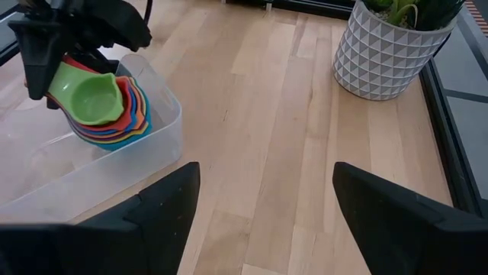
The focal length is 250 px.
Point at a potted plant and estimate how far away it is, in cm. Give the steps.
Pixel: (399, 30)
Edge pixels: (348, 23), (432, 56)
Span in the image = sqrt((432 - 348)**2 + (56 - 23)**2) = 90 px
Actual span ~ 12.4 cm
Depth = focal length * actual span / span in the image = 250 * 12.4 / 90 = 34.4 cm
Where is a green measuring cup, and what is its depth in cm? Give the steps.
Pixel: (85, 91)
Edge pixels: (49, 87), (122, 104)
Span in the image = sqrt((122 - 49)**2 + (104 - 87)**2) = 75 px
Actual span ~ 7.7 cm
Depth = focal length * actual span / span in the image = 250 * 7.7 / 75 = 25.7 cm
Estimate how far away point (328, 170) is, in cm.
32.8
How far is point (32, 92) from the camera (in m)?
0.248
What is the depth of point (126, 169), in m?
0.267
